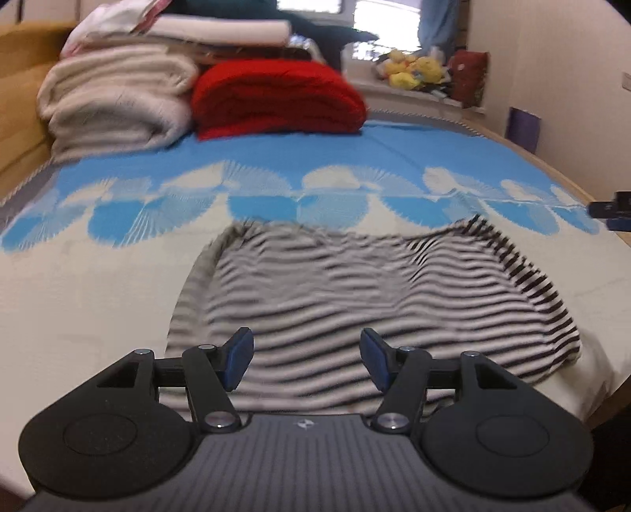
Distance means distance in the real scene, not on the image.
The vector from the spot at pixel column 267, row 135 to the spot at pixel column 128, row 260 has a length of 65.0 centimeters.
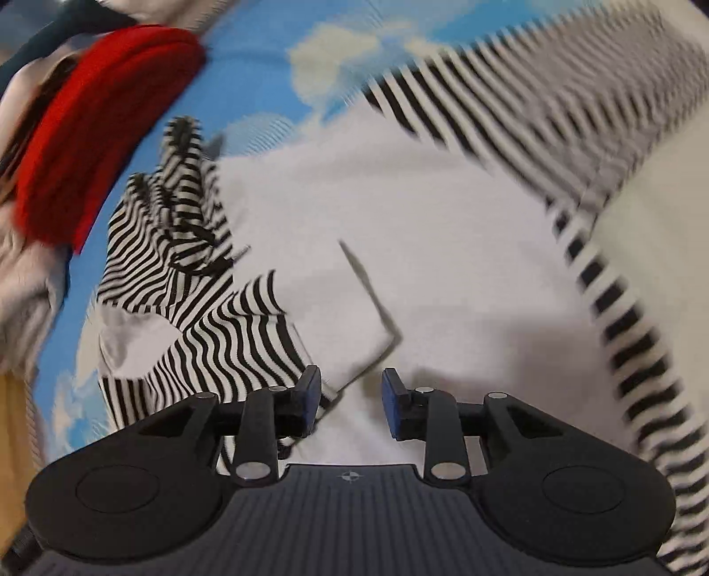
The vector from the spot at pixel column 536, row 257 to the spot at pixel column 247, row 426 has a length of 17.4 centimeters.
